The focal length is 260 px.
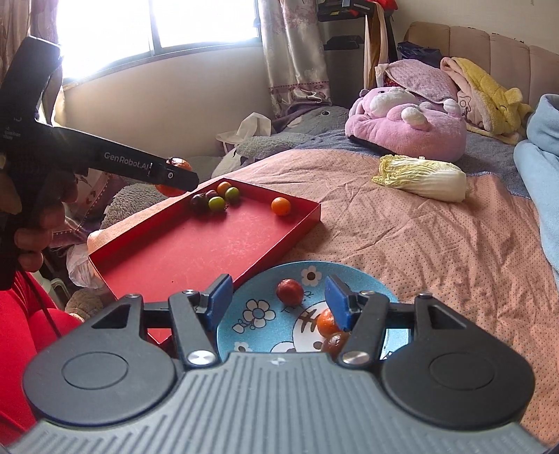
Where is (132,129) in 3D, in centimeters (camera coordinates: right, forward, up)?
(-74.8, 112.4, 45.9)

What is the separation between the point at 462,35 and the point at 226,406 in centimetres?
207.9

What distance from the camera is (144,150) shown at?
3.962 ft

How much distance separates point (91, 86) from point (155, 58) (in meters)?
0.369

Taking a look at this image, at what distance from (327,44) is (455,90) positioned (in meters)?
0.993

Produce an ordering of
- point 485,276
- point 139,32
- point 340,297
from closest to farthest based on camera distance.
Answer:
1. point 340,297
2. point 485,276
3. point 139,32

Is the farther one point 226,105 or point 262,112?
point 262,112

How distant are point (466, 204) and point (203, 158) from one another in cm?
121.1

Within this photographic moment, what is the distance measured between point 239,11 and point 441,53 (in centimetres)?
138.1

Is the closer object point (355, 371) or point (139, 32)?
point (355, 371)

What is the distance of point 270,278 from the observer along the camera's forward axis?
322 mm

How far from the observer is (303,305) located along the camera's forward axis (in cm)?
30.8

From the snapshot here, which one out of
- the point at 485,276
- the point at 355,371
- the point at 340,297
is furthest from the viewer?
the point at 485,276

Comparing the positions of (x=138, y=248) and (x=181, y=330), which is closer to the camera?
(x=181, y=330)

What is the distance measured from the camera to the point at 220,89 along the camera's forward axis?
54.94 inches

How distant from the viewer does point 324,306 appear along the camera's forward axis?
0.998 feet

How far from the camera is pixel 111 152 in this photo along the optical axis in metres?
0.131

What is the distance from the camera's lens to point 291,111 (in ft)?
4.908

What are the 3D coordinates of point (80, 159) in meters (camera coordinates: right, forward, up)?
(-0.116, 0.118, 0.035)

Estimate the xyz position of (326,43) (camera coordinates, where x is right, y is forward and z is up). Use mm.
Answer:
(340, 1532, 1252)

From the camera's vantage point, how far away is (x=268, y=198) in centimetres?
50.2

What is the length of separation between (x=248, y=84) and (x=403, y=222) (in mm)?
1454

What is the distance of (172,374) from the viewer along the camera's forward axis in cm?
4.7
